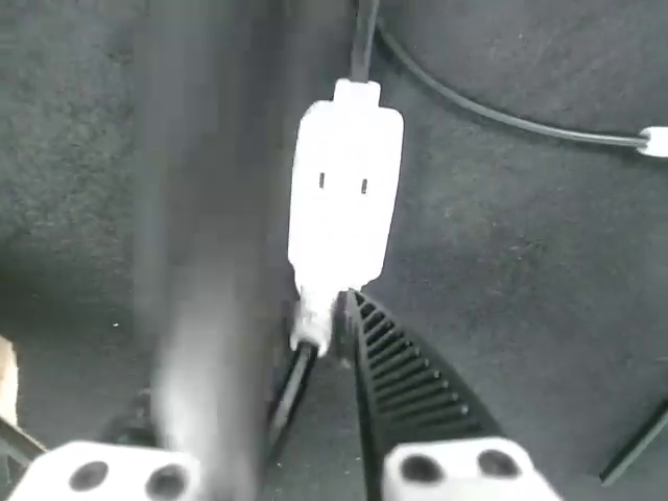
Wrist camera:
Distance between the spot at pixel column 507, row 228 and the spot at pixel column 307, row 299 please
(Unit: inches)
2.8 in

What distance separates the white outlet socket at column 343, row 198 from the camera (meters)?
0.131 m

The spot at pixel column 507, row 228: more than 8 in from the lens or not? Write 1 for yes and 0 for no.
0

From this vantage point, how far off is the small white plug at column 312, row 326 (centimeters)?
13.7 cm

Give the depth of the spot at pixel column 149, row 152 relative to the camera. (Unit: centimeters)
14.9 cm

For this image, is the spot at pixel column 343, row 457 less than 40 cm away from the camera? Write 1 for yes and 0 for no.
1

